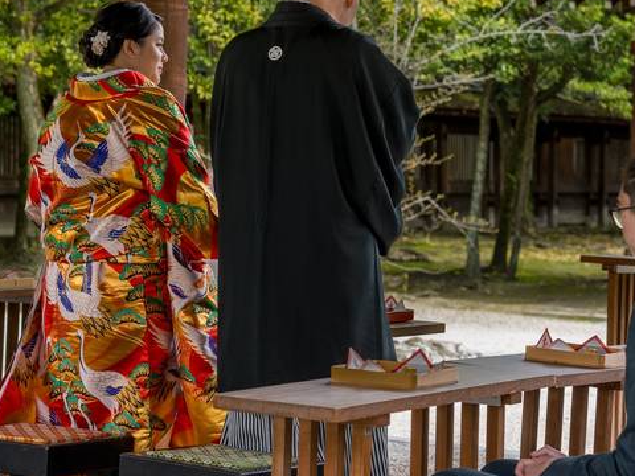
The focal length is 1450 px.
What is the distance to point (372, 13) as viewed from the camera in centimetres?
1377

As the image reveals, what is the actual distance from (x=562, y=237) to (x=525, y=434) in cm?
2029

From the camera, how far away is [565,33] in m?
14.1

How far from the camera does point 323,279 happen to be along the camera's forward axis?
12.6 feet

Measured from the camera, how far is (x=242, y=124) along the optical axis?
3.97 meters

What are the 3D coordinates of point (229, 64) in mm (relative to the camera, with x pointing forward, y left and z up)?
(3987, 241, 477)

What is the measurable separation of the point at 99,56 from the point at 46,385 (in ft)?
3.45

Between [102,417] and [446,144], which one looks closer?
[102,417]

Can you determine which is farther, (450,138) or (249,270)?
(450,138)

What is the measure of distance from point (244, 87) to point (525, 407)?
1154 millimetres

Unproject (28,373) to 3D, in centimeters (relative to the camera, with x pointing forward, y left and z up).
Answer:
(466, 92, -43)

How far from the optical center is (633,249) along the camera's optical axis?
9.06ft

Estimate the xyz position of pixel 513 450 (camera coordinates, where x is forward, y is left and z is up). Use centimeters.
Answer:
(737, -100, -108)

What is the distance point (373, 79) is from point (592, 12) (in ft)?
41.1

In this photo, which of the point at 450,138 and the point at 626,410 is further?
the point at 450,138

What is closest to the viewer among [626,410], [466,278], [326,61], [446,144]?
[626,410]

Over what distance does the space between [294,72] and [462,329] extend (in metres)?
9.48

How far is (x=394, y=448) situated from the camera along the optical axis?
6950 mm

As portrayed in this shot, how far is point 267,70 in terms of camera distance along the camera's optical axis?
12.9 ft

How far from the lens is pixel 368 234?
12.7 feet

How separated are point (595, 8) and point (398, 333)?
11945mm

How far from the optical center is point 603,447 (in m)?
3.94

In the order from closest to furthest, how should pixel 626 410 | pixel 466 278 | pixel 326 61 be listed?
1. pixel 626 410
2. pixel 326 61
3. pixel 466 278
